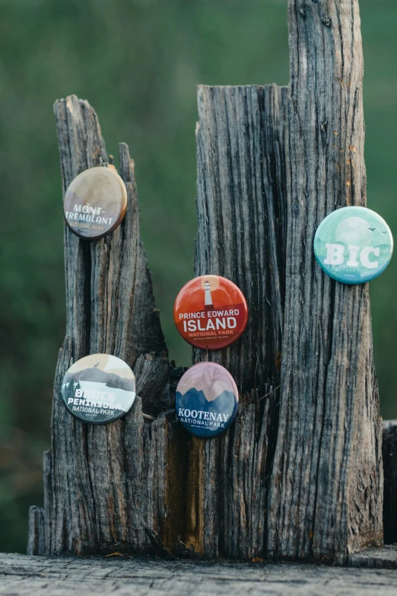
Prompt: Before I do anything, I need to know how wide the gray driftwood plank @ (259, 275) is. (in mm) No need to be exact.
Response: approx. 47 mm

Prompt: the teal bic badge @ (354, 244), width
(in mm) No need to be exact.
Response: approx. 37 mm

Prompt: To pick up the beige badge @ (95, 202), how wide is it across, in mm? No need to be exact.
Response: approx. 39 mm

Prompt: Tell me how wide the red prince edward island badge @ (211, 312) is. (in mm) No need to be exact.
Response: approx. 37 mm

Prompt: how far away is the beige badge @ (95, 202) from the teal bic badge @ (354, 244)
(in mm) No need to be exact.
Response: approx. 132 mm

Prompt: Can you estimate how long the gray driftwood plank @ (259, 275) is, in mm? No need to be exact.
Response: approx. 232 mm

